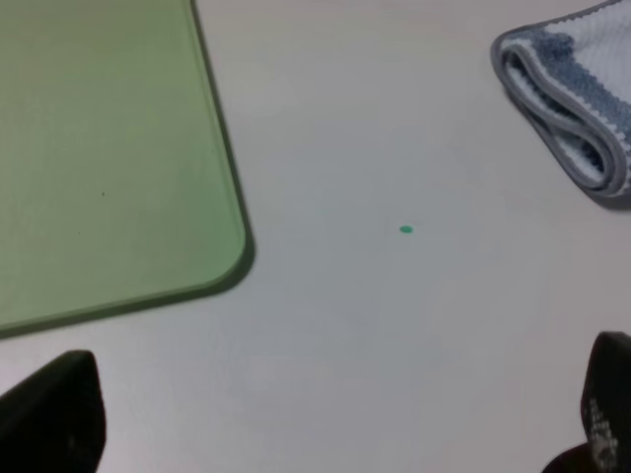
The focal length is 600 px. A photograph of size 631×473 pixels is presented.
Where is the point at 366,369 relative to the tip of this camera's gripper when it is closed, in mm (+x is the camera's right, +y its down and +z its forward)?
(23, 46, 229)

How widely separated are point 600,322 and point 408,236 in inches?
5.15

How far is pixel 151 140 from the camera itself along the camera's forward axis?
0.422 metres

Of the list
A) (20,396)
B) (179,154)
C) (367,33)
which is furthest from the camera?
(367,33)

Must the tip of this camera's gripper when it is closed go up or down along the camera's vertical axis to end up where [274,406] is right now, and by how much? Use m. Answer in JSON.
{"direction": "down", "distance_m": 0.063}

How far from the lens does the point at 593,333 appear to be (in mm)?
375

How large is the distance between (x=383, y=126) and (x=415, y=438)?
226 millimetres

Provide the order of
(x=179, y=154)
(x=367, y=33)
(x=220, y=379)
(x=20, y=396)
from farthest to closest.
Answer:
(x=367, y=33) → (x=179, y=154) → (x=220, y=379) → (x=20, y=396)

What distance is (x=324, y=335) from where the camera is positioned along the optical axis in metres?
0.361

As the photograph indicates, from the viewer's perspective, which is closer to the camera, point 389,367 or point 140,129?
point 389,367

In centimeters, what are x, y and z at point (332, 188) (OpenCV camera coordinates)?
(0.8, -3.6, 41.6)

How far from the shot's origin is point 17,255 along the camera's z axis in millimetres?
370

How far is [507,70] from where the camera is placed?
0.457 metres

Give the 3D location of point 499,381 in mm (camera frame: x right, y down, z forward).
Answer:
(105, 83, 355)

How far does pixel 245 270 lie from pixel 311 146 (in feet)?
0.366

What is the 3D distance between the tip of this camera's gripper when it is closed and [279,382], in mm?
229

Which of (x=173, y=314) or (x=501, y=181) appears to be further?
(x=501, y=181)

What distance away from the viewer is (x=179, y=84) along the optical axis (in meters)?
0.452

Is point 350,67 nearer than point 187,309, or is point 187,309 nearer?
point 187,309

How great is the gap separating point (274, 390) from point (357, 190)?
0.151 meters

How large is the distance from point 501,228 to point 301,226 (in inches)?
5.39

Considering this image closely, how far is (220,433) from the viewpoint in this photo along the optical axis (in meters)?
0.329

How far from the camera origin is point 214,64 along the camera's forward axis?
468 millimetres

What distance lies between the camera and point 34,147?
41.2 centimetres

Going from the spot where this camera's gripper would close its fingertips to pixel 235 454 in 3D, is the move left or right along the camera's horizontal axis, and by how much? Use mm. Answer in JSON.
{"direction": "left", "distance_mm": 49}

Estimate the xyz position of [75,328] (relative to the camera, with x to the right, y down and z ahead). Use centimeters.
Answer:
(-14.3, 5.2, 35.3)

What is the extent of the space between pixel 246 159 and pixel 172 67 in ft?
0.337
